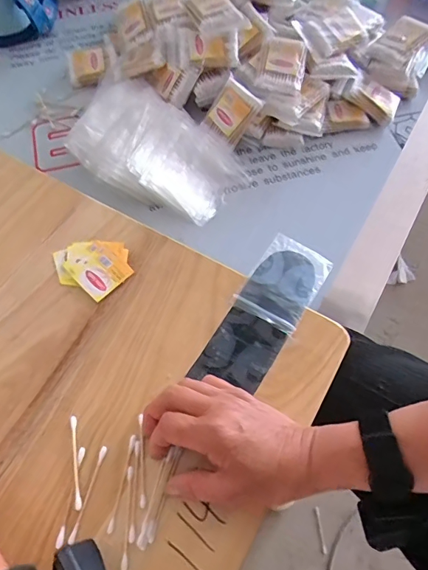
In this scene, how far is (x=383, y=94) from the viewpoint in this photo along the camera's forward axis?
591mm

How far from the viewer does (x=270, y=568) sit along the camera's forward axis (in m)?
0.76

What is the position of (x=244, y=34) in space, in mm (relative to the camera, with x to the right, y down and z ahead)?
(39, -321, 554)

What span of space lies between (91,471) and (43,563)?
0.222 ft

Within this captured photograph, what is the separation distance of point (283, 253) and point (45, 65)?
0.48 metres

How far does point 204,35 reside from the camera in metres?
0.54

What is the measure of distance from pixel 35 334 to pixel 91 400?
0.288 ft

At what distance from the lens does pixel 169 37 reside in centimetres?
57.1

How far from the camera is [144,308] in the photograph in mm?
418

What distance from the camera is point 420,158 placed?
58.0 cm

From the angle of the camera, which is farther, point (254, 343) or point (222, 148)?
point (222, 148)

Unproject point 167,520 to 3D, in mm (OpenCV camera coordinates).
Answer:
(-36, 182, 332)

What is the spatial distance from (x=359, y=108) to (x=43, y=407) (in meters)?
0.53

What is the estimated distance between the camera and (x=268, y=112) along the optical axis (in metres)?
0.55

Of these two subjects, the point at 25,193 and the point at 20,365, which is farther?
the point at 25,193

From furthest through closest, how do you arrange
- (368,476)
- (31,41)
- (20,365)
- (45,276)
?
(31,41) > (45,276) > (20,365) > (368,476)

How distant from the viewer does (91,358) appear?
0.39 m

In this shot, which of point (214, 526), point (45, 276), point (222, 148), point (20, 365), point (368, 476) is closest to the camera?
point (368, 476)

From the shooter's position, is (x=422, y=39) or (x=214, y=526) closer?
(x=214, y=526)

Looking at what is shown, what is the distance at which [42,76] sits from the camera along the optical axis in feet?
2.08

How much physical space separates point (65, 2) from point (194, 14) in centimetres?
29.9

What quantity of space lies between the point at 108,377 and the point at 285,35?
0.48 m

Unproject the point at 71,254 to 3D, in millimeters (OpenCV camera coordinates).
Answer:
(-146, -31, 443)
